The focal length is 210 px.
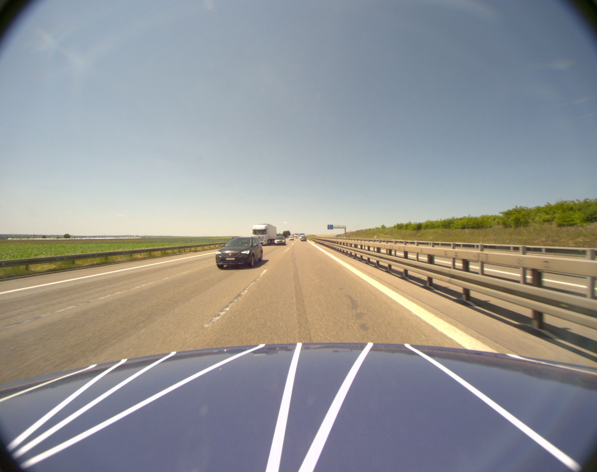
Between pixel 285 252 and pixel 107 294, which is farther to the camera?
pixel 285 252

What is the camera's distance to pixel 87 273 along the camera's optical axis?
11.1 m

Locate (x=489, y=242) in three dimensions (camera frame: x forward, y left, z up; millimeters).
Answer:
(31187, -28217, -620)

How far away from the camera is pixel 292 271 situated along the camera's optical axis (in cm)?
986

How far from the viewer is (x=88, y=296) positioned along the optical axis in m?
6.40

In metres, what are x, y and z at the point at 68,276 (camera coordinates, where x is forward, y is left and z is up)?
(10.35, 11.42, -1.87)

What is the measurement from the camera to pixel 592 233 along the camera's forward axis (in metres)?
21.7

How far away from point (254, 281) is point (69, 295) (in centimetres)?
564

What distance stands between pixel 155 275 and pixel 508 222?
45.1m

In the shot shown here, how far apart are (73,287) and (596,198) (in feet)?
156

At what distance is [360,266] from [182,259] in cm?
1431

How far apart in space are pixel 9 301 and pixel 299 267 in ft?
32.4

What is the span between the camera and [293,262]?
1335 centimetres

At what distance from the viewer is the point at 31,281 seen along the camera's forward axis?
9.09 m

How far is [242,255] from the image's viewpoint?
33.9 feet

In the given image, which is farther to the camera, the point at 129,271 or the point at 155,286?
the point at 129,271

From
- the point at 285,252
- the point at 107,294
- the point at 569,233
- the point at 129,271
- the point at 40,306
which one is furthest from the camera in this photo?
the point at 569,233

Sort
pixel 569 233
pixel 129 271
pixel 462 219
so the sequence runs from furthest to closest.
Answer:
pixel 462 219
pixel 569 233
pixel 129 271

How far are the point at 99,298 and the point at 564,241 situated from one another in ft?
128

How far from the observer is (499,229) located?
110ft

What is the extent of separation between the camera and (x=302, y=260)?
1408 cm

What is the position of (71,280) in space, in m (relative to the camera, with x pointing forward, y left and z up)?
(9.17, 9.97, -1.84)

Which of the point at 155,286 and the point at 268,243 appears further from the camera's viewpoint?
the point at 268,243
